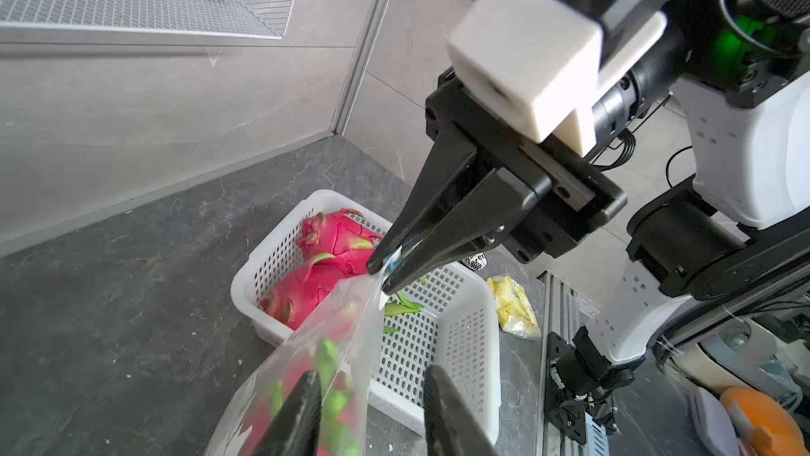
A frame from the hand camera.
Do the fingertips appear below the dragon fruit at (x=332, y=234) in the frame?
Yes.

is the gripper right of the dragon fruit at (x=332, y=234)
yes

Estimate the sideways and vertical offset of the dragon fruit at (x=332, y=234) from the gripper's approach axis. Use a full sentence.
In the gripper's frame, pointing the fingers straight at the dragon fruit at (x=332, y=234) calls for a shift of 5.8 cm left and 13.6 cm down.

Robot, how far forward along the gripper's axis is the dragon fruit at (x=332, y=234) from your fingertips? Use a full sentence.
For the fingertips to be even with the dragon fruit at (x=332, y=234), the arm must advance 32.5 cm.

